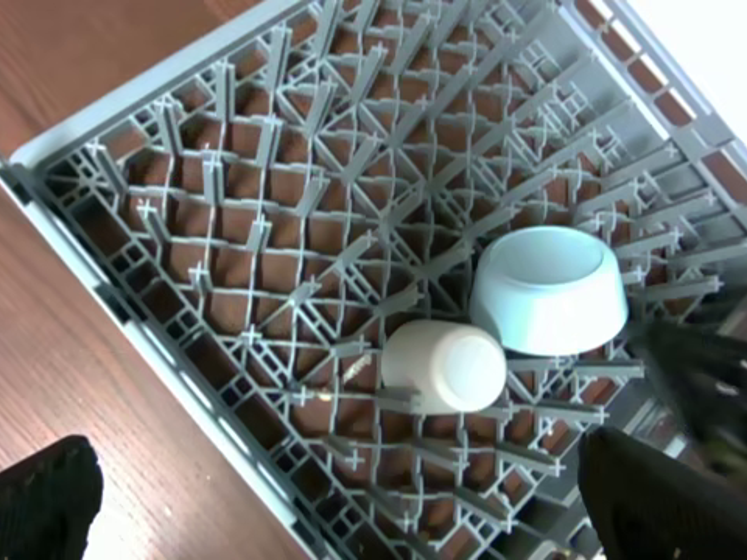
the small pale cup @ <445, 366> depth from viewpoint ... 0.338 m
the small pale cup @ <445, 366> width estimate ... 0.066 m
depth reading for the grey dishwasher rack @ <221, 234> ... 0.425 m
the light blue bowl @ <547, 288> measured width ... 0.107 m
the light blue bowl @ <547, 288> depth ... 0.349 m
